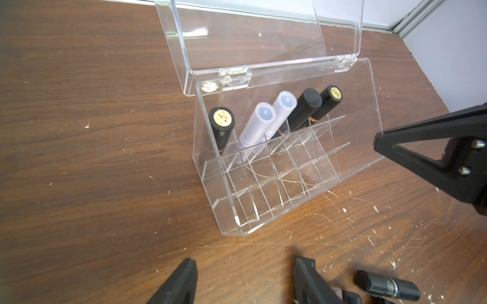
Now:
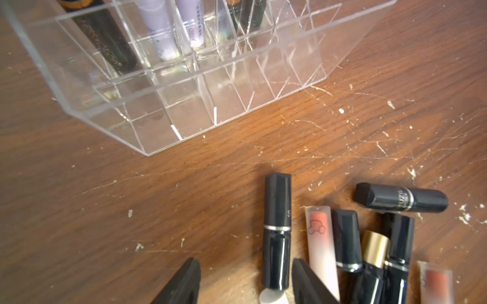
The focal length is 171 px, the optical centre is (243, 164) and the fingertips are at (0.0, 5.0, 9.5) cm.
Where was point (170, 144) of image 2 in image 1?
[236, 225]
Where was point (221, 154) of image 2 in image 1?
[263, 234]
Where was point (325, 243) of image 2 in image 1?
out of view
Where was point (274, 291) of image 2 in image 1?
out of view
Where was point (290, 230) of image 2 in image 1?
out of view
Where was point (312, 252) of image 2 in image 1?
out of view
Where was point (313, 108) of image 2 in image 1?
[326, 206]
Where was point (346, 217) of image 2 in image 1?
[352, 299]
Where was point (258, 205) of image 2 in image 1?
[287, 281]
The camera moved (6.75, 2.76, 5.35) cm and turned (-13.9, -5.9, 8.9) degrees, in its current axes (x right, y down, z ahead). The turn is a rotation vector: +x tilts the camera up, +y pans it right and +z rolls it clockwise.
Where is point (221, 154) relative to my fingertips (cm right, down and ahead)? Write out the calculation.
Same point in image 1: (263, 234)
Lens distortion: small
Without the rotation = (263, 234) rotated by (13.9, 5.9, -8.9) degrees = (286, 185)
Parallax in x = 286 - 221 = 65 px
Pixels from centre = 286 - 243 = 43 px
Depth = (focal length * move right - pixels from centre * move ahead) / parallax = (171 * 6.75 - 43 * 5.35) / 65 = (1154.25 - 230.05) / 65 = 924.2 / 65 = 14.2 cm
Right of the camera = (x - centre x) * depth / focal length = (221 - 243) * 14.2 / 171 = -1.8 cm
Down from the camera = (y - centre y) * depth / focal length = (154 - 164) * 14.2 / 171 = -0.8 cm
Offset = (right, down, depth) - fingertips = (-1.8, -0.8, 14.2) - (0.0, 5.0, 9.5) = (-1.8, -5.8, 4.7) cm
Between the fingers? no
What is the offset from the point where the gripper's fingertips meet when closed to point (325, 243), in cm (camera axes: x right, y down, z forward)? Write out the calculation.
Same point in image 1: out of view, so can't triangulate
Estimated depth ≈ 12.7 cm
Right of the camera ≈ 6.0 cm
Down from the camera ≈ 5.4 cm
Offset = (right, down, depth) - fingertips = (6.0, 5.4, 12.7) - (0.0, 5.0, 9.5) = (6.0, 0.4, 3.2) cm
Between the fingers? no
